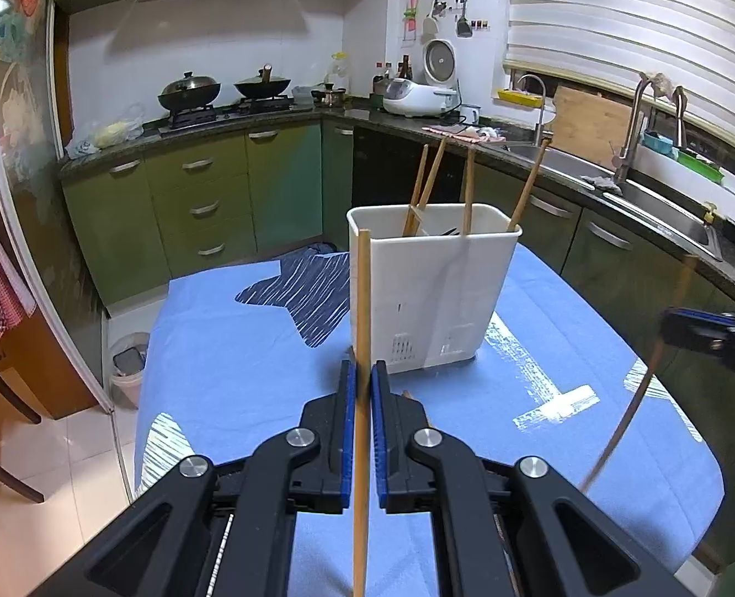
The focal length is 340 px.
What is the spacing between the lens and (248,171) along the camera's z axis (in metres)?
1.452

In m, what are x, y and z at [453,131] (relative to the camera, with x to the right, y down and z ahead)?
(0.305, -0.585, 1.069)

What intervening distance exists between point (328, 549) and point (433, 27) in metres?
2.000

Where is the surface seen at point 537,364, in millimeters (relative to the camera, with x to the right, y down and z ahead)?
(199, 79, 357)

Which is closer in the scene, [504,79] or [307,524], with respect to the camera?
[307,524]

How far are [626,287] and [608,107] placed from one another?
80.0 cm

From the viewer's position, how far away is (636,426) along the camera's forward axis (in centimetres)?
27.5

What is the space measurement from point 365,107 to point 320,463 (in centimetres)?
193.7

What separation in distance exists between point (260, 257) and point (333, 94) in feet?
3.271

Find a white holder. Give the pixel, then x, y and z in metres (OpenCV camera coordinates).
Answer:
(436, 286), at (0.057, -0.010, 0.278)

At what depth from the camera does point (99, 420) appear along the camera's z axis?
3.040 ft

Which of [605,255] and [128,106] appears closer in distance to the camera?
[605,255]

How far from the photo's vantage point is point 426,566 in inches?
7.51

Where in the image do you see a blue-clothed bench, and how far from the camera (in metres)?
(232, 347), 0.363 metres

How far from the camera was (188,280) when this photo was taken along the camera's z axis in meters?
0.464

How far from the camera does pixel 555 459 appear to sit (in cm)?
26.0

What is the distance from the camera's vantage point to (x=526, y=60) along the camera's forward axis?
44.74 inches

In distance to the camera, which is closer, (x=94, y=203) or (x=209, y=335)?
(x=209, y=335)

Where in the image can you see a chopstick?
(362, 424)

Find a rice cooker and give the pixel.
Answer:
(420, 93)

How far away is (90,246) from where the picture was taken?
44.73 inches
